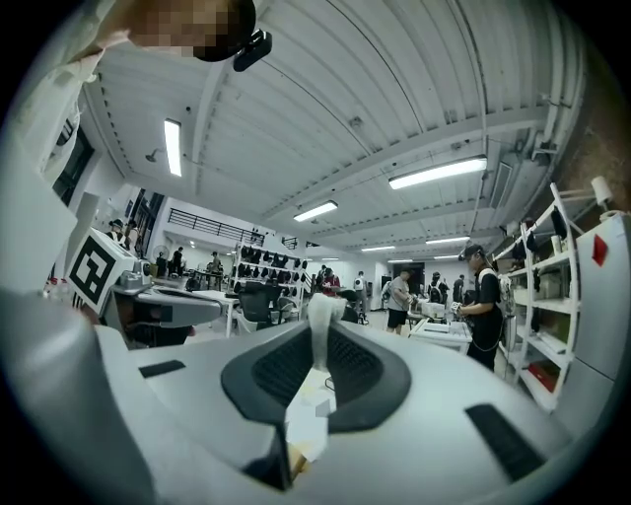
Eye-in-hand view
**what is distance of the surface at x=216, y=334 to the camera
Use a full sentence.**
From the lens, the surface at x=216, y=334 is about 2.10 m away.

**Does the surface at x=354, y=196 lie beyond 5.2 m of the camera? True or false?**
false

**farther from camera: the surface at x=193, y=282 than the surface at x=407, y=252? True or false?**
false

